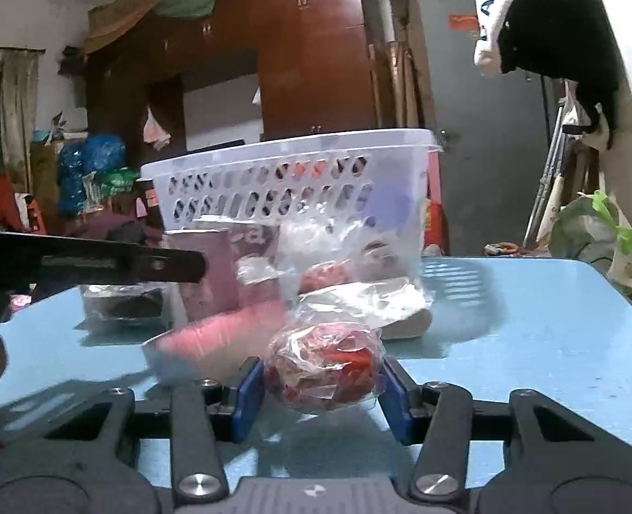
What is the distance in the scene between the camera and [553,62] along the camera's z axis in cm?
95.6

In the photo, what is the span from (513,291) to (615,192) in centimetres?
120.5

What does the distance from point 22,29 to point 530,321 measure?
14.912ft

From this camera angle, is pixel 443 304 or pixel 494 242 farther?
pixel 494 242

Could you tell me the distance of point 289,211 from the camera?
1.086 ft

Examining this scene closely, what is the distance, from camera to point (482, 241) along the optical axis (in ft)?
8.36

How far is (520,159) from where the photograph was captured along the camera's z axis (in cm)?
235.5

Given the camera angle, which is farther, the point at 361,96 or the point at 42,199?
the point at 42,199

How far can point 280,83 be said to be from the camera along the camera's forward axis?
251.6 cm

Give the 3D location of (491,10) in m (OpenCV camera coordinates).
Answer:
(0.509, -0.730, 0.942)

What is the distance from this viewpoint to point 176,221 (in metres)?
0.38

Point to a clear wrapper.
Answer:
(326, 369)

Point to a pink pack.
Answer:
(218, 337)

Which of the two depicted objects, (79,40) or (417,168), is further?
(79,40)

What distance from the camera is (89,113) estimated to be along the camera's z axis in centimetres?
325.2

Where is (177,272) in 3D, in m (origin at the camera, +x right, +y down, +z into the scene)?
(-0.066, 0.007, 0.185)

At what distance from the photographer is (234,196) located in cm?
34.3

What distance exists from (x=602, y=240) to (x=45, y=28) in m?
4.66

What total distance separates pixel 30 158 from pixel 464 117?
3.70m
